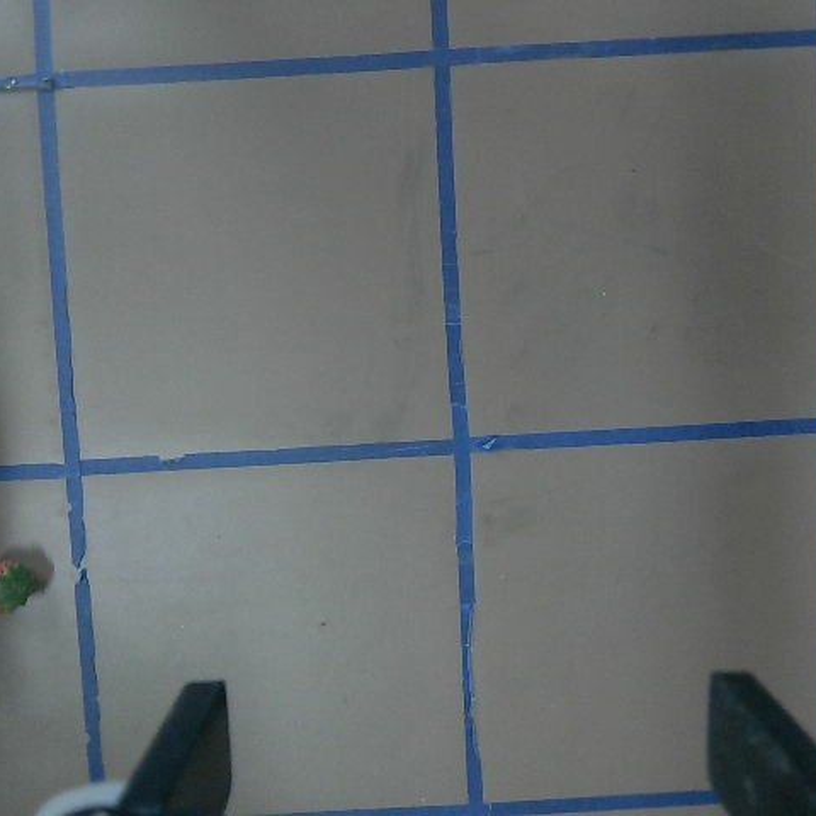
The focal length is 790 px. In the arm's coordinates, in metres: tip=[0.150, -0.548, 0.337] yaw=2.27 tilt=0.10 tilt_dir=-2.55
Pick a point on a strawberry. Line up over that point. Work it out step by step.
Strawberry: pixel (5, 585)
Going straight down, the gripper lands at: (424, 502)
Offset right in the image ≈ -0.251 m
Offset up in the image ≈ -0.040 m
Image right, in the arm's axes = (cos(yaw), sin(yaw)) = (cos(2.27), sin(2.27)) = (-0.644, 0.765)
Image up, in the arm's axes = (-sin(yaw), cos(yaw)) = (-0.765, -0.644)
Move = offset right × image right + offset up × image up = -0.251 × (-0.644, 0.765) + (-0.040) × (-0.765, -0.644) = (0.192, -0.166) m
New position = tip + move = (0.150, -0.548) + (0.192, -0.166) = (0.342, -0.714) m
Distance to move = √(0.192² + (-0.166)²) = 0.254 m
Lined up before the move (within 0.02 m)? 0.254 ≥ 0.02, so no
